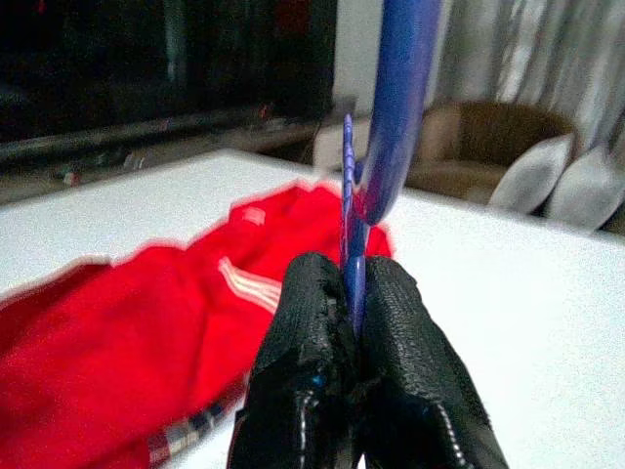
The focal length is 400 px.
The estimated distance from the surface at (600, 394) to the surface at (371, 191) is 12.9 in.
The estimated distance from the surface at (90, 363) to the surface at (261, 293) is 4.9 in.
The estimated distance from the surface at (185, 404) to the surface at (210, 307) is 2.7 in.
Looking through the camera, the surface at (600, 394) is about 11.4 in away.
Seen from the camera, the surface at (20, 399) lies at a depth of 7.9 in.
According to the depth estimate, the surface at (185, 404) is 9.4 in from the camera.
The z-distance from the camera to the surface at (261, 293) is 12.2 in.
